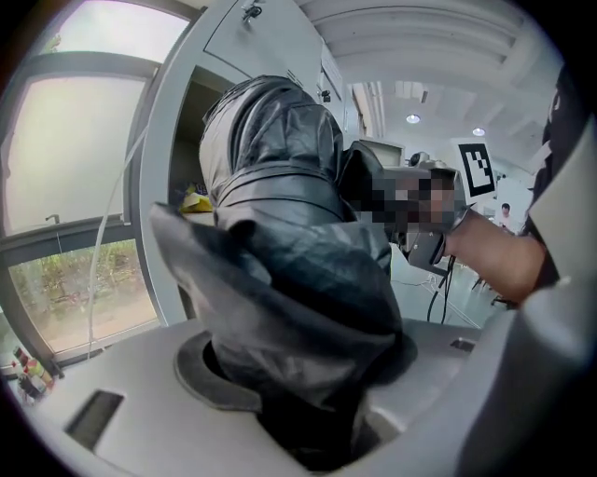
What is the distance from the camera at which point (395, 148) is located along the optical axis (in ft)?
0.85

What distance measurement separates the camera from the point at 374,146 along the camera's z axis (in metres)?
0.28

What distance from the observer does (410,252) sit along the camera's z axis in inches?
5.35

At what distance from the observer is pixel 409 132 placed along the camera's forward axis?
435.0 cm
